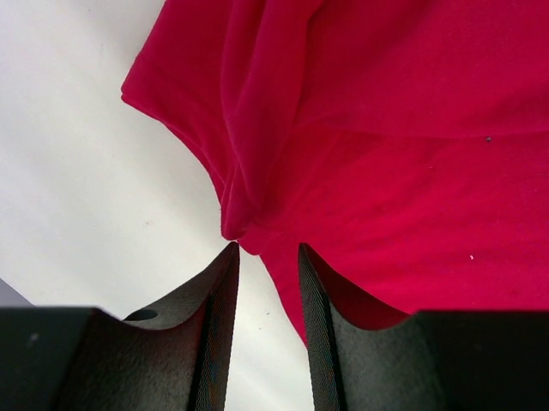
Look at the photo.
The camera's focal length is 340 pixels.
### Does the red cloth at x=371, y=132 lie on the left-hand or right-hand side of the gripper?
I'd say right.

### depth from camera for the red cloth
It's roughly 0.154 meters from the lens.

